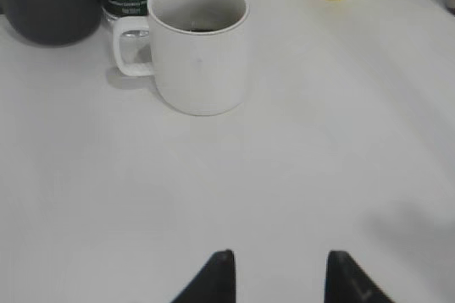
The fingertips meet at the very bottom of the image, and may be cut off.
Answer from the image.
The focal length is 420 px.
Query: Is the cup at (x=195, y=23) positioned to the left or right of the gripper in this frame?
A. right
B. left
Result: B
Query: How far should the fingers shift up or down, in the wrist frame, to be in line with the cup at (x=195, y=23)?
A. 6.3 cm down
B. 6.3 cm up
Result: B
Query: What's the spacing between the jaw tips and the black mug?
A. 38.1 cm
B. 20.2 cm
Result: A
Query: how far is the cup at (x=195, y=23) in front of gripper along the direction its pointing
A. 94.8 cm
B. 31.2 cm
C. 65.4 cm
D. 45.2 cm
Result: B
